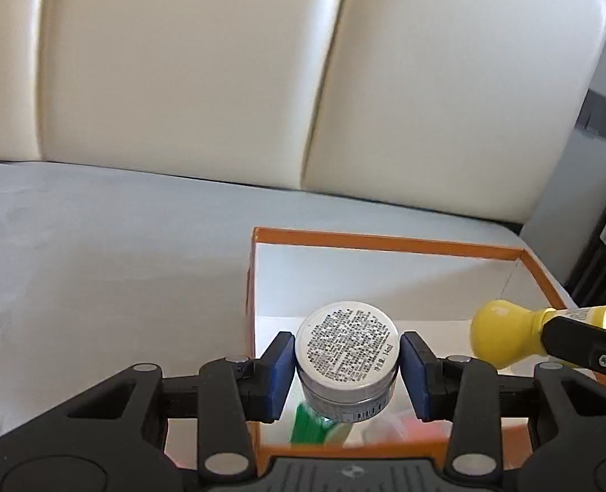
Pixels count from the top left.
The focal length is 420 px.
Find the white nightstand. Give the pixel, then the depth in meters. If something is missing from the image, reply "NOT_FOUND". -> NOT_FOUND
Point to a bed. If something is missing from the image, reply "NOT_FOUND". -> (39, 259)
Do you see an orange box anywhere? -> yes
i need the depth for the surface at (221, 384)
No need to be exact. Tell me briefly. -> 0.09 m or so.
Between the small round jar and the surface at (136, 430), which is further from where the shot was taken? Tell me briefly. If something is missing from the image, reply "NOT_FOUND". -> The small round jar is further away.
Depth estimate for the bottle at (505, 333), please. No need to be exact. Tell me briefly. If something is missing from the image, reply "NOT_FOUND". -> Close to 0.19 m.
